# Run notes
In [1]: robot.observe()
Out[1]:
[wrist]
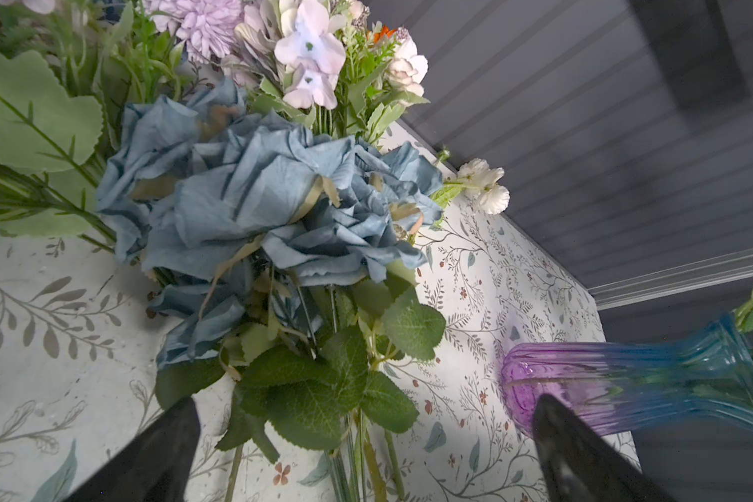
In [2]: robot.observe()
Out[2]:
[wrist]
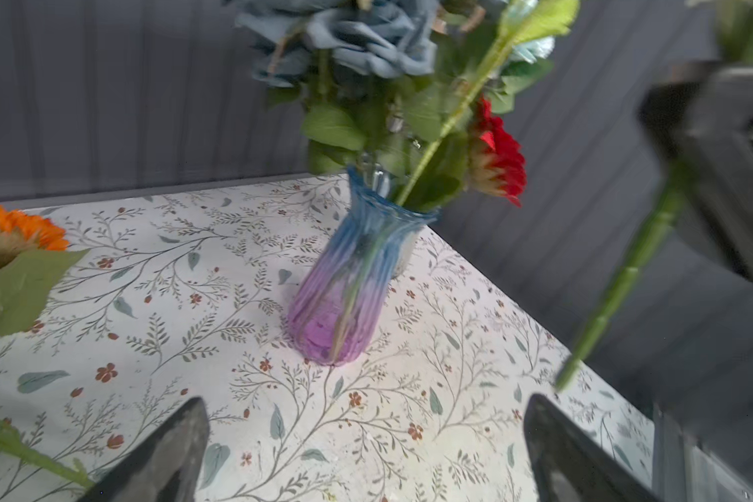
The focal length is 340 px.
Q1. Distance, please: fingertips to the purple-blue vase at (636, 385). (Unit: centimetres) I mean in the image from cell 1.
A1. 36 cm.

